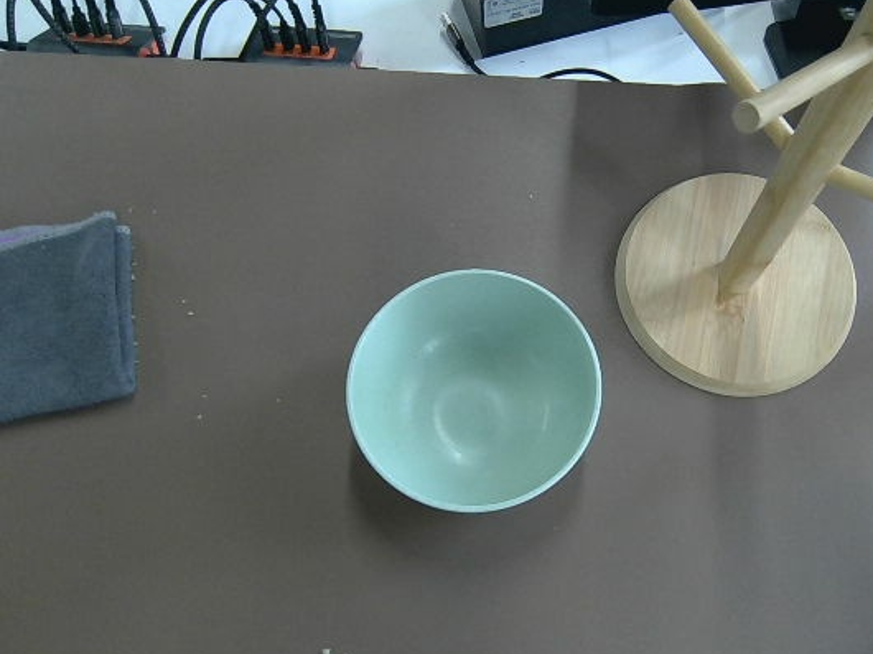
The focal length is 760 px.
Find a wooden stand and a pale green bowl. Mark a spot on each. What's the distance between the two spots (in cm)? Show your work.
Wooden stand: pixel (733, 274), depth ~ 44.8 cm
Pale green bowl: pixel (473, 373), depth ~ 44.7 cm
Difference across the image ~ 16.3 cm
Depth difference = 44.8 - 44.7 = 0.1 cm
Distance = sqrt(difference across the image**2 + depth difference**2) = sqrt(16.3**2 + 0.1**2) = 16.3 cm
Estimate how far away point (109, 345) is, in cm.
44.9
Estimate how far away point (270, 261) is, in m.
0.485
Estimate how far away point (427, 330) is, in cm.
43.4
